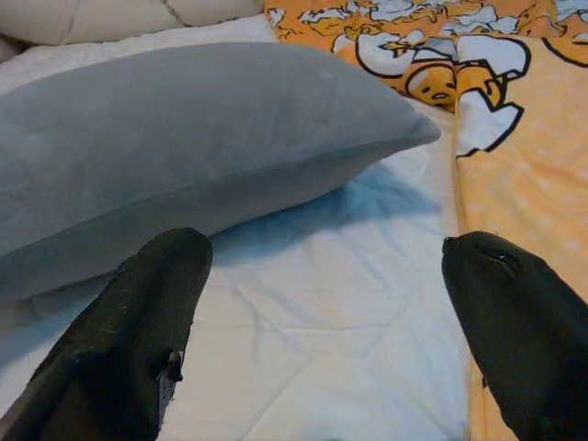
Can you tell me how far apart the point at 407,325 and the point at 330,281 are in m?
0.070

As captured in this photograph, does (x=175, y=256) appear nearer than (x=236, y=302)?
Yes

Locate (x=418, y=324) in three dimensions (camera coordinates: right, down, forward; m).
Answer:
(0.089, 0.076, 0.275)

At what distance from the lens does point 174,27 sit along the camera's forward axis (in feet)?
3.352

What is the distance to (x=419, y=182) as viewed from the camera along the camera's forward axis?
40.0 cm

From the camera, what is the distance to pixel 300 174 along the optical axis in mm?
290

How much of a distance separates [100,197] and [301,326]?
0.165m

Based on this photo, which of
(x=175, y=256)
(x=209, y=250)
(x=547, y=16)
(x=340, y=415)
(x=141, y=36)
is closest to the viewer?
(x=175, y=256)

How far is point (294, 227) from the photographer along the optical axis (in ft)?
1.185

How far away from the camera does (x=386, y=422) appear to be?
0.233m

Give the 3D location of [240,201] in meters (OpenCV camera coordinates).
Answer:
(-0.044, -0.015, 0.289)

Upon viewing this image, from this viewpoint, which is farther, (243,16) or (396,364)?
(243,16)

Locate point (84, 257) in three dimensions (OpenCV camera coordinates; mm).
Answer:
(-145, 25, 255)

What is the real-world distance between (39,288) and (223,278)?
13.2 cm

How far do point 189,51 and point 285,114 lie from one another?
106 millimetres

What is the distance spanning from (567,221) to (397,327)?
0.574 feet

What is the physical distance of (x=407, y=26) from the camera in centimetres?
80.2

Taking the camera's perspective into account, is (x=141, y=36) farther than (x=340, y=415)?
Yes

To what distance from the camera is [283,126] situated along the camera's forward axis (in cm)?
27.2

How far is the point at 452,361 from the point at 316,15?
2.951 ft

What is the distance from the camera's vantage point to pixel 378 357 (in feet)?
0.853

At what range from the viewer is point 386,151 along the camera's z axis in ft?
0.982

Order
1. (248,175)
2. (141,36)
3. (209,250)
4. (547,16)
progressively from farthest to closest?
(141,36), (547,16), (248,175), (209,250)
